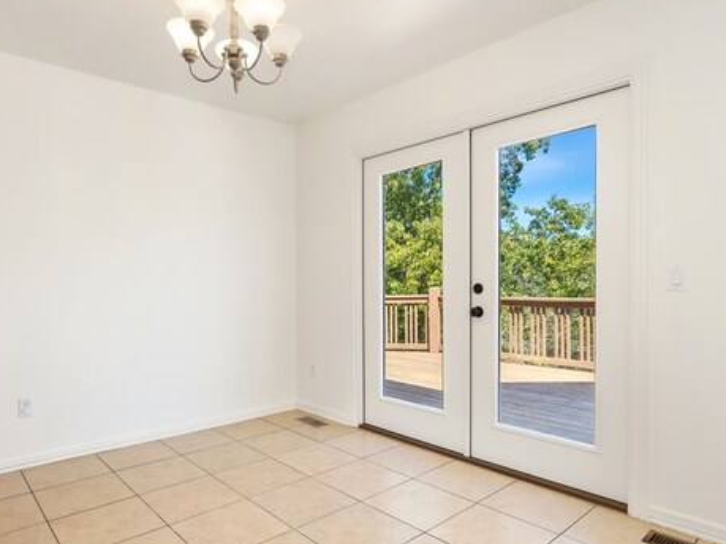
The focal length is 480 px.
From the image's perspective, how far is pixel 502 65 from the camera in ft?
9.99

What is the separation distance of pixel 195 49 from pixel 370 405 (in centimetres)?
284

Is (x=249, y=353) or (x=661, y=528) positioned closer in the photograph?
(x=661, y=528)

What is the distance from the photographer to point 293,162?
4.56 m

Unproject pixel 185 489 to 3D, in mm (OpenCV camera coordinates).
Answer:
(-1034, 1269, 2676)

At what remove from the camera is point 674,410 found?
2.34 m

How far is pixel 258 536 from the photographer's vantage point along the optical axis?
2170 mm

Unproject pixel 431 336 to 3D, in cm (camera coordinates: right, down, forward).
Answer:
(48, 47, 346)

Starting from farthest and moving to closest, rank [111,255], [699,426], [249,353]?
[249,353], [111,255], [699,426]

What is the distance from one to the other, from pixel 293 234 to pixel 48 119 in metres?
2.11

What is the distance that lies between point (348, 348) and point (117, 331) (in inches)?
70.1

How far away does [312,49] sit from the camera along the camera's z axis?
307cm

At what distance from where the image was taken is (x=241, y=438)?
3.57m

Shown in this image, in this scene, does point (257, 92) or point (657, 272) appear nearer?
point (657, 272)

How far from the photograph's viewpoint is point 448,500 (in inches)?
102

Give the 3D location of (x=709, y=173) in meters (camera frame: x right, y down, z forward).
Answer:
(1.56, -0.44, 2.29)

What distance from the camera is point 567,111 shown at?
282cm

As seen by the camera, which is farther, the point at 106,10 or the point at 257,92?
the point at 257,92

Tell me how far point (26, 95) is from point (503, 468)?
12.7 ft

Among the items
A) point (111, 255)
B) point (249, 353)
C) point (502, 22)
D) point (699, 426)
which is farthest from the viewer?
point (249, 353)

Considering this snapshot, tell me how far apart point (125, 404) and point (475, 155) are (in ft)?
9.95

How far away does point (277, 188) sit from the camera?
4.43 metres

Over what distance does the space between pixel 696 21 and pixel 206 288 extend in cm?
347
